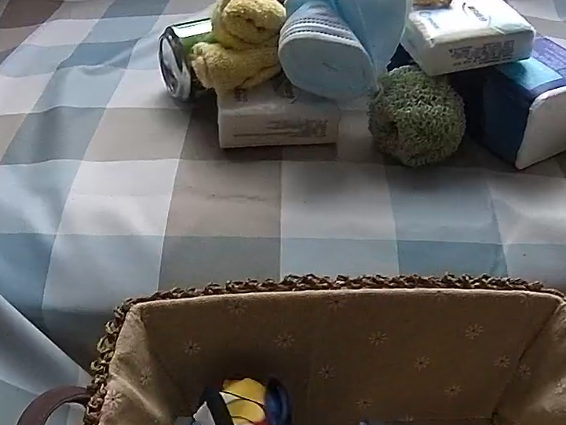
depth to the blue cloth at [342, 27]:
0.302 metres.
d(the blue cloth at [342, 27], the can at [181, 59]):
0.117 metres.
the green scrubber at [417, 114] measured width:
0.060 metres.
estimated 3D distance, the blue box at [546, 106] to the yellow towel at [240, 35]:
0.190 metres.
